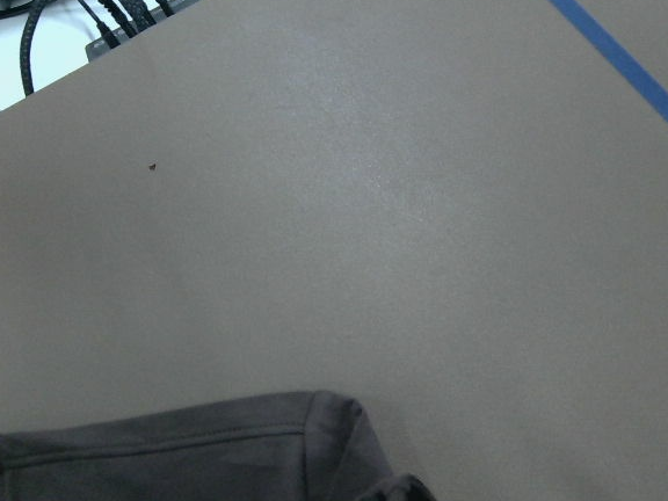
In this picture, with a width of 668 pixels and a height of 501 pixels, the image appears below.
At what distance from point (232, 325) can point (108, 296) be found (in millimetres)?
60

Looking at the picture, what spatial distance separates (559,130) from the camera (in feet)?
0.79

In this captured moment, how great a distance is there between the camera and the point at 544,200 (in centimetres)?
23.1

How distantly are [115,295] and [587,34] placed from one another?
0.25m

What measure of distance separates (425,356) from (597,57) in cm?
16.5

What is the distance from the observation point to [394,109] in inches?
10.09

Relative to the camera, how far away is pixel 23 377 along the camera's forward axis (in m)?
0.23

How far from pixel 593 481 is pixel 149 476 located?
0.17 metres

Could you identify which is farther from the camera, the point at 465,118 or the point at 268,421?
the point at 465,118

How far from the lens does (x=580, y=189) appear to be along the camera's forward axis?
0.23m

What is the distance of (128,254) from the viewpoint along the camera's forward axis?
24.9cm

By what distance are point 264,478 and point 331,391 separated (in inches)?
1.60

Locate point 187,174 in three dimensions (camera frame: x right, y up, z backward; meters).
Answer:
(-0.071, 0.037, -0.259)

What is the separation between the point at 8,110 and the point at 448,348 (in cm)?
25.6

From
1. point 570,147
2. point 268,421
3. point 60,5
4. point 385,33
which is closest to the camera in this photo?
point 268,421

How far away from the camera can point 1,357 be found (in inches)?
9.43

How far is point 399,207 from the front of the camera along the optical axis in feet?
0.79

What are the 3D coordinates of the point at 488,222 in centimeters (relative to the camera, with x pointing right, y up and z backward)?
(6.7, 1.2, -23.1)

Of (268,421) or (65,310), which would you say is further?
(65,310)

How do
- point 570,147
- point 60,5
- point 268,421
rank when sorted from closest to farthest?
point 268,421 → point 570,147 → point 60,5

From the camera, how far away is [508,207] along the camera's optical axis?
23.3 cm

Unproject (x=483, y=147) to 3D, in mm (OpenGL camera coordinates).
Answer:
(68, 47, -243)
